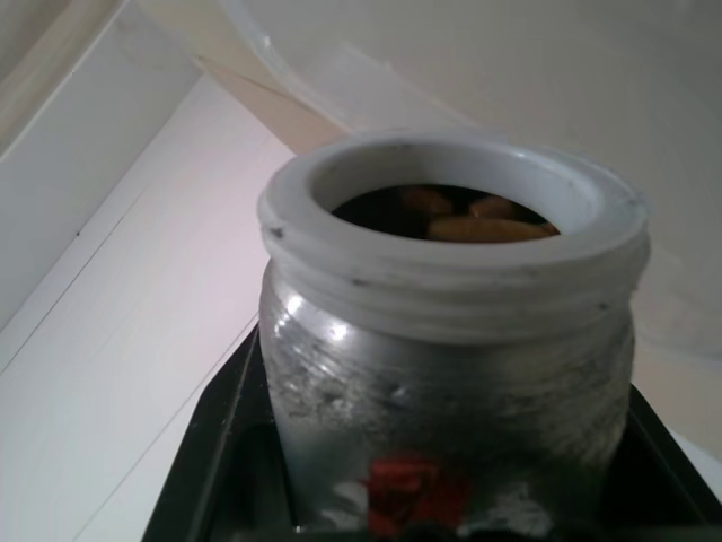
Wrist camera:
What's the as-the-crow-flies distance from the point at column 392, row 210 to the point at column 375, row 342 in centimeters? About 2.2 centimetres
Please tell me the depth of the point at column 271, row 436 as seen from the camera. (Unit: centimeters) About 6.1 centimetres
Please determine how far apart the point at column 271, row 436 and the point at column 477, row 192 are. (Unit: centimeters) About 4.7 centimetres
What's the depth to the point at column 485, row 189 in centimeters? About 6.8 centimetres
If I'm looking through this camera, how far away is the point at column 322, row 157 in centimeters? About 6.1 centimetres
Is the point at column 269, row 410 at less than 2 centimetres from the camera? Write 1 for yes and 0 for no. 0
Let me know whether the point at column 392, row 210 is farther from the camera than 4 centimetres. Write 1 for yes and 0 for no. 1
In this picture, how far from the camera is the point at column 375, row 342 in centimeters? About 5.6 centimetres
